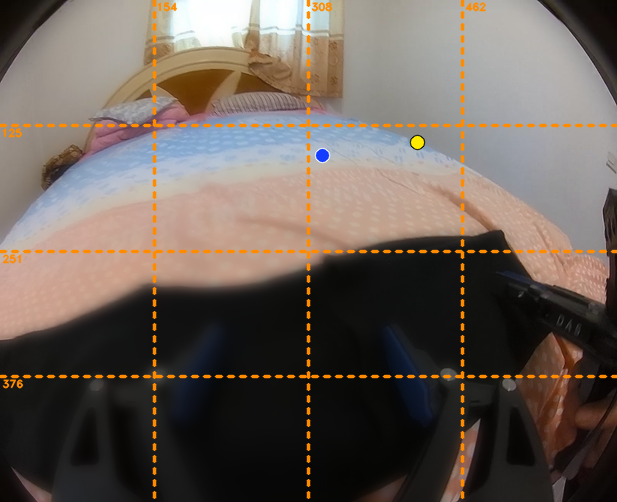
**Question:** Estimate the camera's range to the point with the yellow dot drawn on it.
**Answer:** The point with the yellow dot drawn on it sits about 26.5 inches away.

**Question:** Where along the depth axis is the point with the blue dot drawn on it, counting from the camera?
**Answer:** Close to 17.4 inches.

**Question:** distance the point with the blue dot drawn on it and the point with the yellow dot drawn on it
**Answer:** Just about 18.7 inches.

